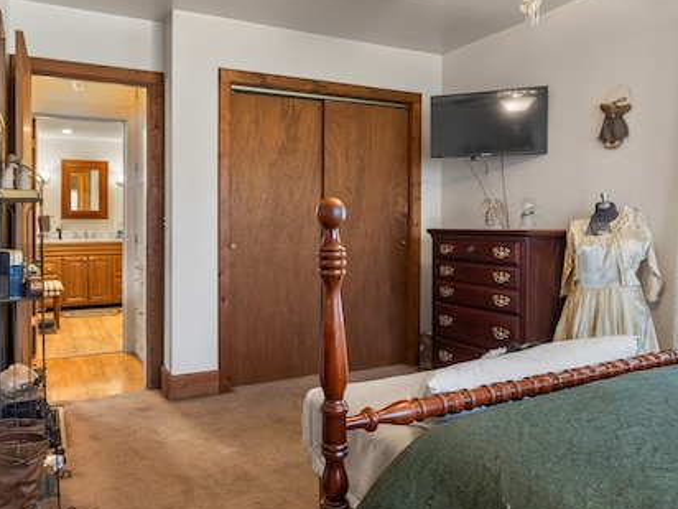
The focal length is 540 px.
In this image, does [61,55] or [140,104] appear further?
[140,104]

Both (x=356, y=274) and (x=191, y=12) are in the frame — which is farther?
(x=356, y=274)

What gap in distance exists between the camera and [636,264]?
3037 mm

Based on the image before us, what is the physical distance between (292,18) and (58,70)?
1.55 m

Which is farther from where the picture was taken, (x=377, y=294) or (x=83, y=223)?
(x=83, y=223)

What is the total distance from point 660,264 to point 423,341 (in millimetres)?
1813

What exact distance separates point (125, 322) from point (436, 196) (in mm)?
3005

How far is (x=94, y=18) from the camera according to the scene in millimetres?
3355

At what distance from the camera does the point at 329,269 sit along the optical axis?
1.16 m

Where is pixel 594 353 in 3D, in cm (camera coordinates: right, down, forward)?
(74, 29, 164)

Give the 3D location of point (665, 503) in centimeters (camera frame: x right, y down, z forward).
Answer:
(47, 36, 83)

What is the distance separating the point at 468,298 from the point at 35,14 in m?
3.25

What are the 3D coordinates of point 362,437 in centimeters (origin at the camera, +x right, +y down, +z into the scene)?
(6, 48, 141)

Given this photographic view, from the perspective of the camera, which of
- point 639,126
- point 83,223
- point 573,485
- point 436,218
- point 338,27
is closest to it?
point 573,485

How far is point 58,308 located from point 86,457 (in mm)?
3598

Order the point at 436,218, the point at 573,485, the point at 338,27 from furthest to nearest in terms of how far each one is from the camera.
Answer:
the point at 436,218 > the point at 338,27 > the point at 573,485

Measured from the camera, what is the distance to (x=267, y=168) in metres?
3.82

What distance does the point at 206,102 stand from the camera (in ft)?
11.6

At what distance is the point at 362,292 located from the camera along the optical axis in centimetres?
423

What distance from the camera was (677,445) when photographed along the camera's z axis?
1027 mm

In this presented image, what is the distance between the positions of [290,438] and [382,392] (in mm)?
1480

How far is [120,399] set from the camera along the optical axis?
3390mm

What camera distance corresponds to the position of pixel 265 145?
12.5ft
